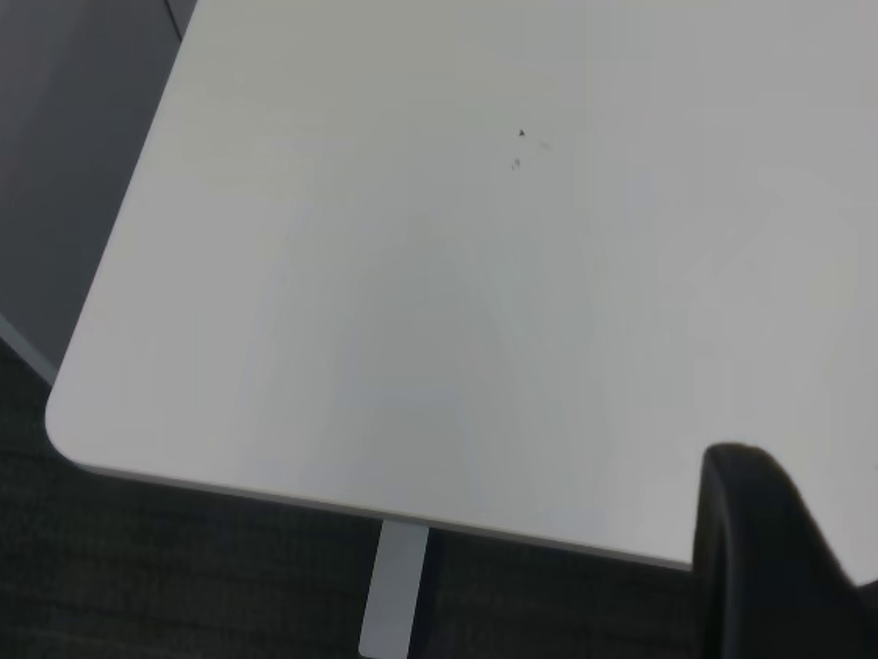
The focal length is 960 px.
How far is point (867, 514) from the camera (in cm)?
46.8
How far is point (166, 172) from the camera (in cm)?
57.1
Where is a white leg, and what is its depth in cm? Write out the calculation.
Location: (392, 597)
Edge pixels: (370, 587), (416, 596)
Size in pixels = sqrt((416 - 370)**2 + (596 - 587)**2) = 47 px
True size ~ 5.5 cm
Distance from the camera = focal length * true size / size in pixels = 960 * 5.5 / 47 = 112.3 cm
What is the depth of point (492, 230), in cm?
54.6
